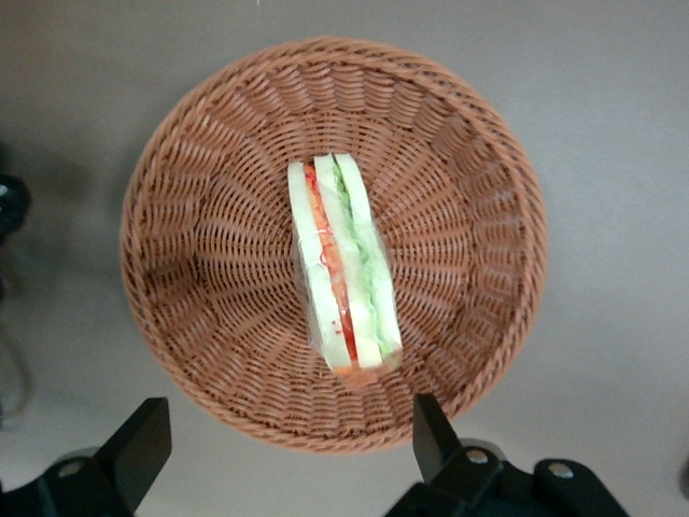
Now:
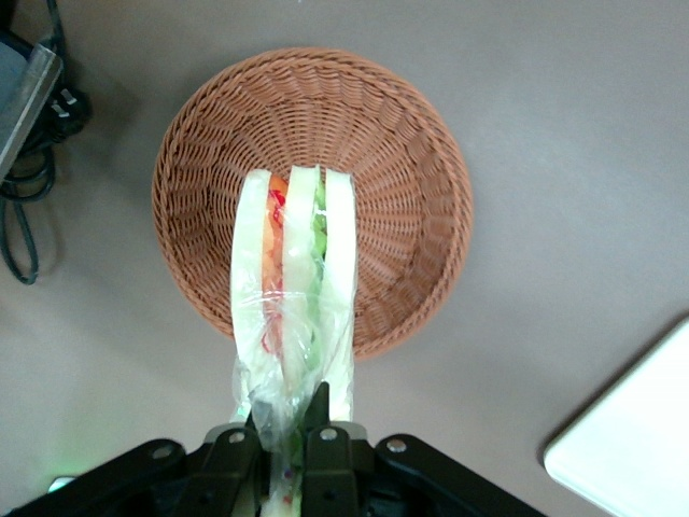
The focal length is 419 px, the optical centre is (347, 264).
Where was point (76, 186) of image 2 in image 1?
[31, 295]
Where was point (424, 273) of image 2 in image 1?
[494, 295]
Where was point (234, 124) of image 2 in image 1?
[210, 168]
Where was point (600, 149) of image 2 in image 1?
[667, 88]
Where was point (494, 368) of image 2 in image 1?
[599, 391]
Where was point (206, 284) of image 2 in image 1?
[218, 379]
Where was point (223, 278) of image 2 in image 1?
[237, 364]
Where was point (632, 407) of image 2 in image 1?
out of view
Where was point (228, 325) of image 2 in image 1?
[259, 426]
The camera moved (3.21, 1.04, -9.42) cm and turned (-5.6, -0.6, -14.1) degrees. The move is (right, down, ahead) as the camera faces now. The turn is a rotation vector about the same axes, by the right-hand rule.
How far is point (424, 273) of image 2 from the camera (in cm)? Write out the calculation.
Match in image 1: (494, 295)
Lens distortion: small
Corrected for the turn = (494, 295) rotated by (5.6, 0.6, 14.1) degrees = (491, 290)
Disparity in x = 491 − 424 = 67 px
Pixels from centre = 491 − 347 = 144 px
Depth = (focal length × move right − pixels from centre × move ahead) / disparity = (419 × 3.21 − 144 × (-9.42)) / 67 = (1344.99 − (-1356.48)) / 67 = 2701.47 / 67 = 40.3 cm
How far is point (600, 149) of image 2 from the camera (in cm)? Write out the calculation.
Match in image 1: (667, 88)
Lens distortion: small
Corrected for the turn = (667, 88) rotated by (5.6, 0.6, 14.1) degrees = (726, 126)
Disparity in x = 726 − 600 = 126 px
Pixels from centre = 726 − 347 = 379 px
Depth = (focal length × move right − pixels from centre × move ahead) / disparity = (419 × 3.21 − 379 × (-9.42)) / 126 = (1344.99 − (-3570.18)) / 126 = 4915.17 / 126 = 39.0 cm
